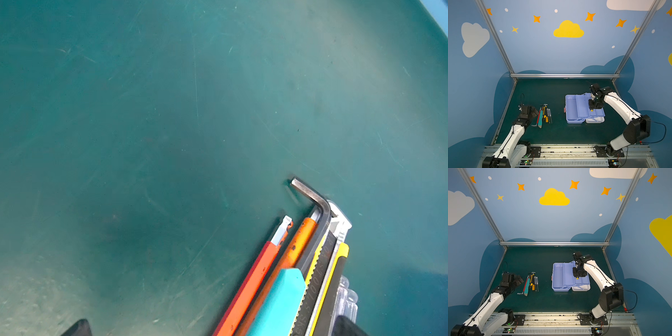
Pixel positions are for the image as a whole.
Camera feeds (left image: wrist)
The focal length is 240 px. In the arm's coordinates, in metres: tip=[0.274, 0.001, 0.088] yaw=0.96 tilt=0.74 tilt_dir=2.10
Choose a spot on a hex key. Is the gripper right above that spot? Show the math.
Hex key: pixel (314, 199)
Where the gripper would land: (169, 283)
Error right in the image: about 0.124 m
Error up in the image: about 0.058 m
Image right, in the arm's axes = (cos(yaw), sin(yaw)) = (cos(0.96), sin(0.96)) = (0.574, 0.819)
Image up, in the arm's axes = (-sin(yaw), cos(yaw)) = (-0.819, 0.574)
Move = error right * image right + error up * image up = 0.124 * (0.574, 0.819) + 0.058 * (-0.819, 0.574) = (0.024, 0.135) m
Goal = tip + move = (0.274, 0.001) + (0.024, 0.135) = (0.298, 0.136) m
Length of the move = sqrt(0.024^2 + 0.135^2) = 0.137 m
Lined up (within 0.02 m)? 0.137 >= 0.02, so no
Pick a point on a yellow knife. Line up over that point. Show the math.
Yellow knife: pixel (318, 288)
Where the gripper would land: (169, 283)
Error right in the image: about 0.109 m
Error up in the image: about -0.007 m
Image right, in the arm's axes = (cos(yaw), sin(yaw)) = (cos(0.96), sin(0.96)) = (0.574, 0.819)
Image up, in the arm's axes = (-sin(yaw), cos(yaw)) = (-0.819, 0.574)
Move = error right * image right + error up * image up = 0.109 * (0.574, 0.819) + (-0.007) * (-0.819, 0.574) = (0.068, 0.085) m
Goal = tip + move = (0.274, 0.001) + (0.068, 0.085) = (0.342, 0.086) m
Length of the move = sqrt(0.068^2 + 0.085^2) = 0.109 m
Lined up to begin with (within 0.02 m)? 0.109 >= 0.02, so no
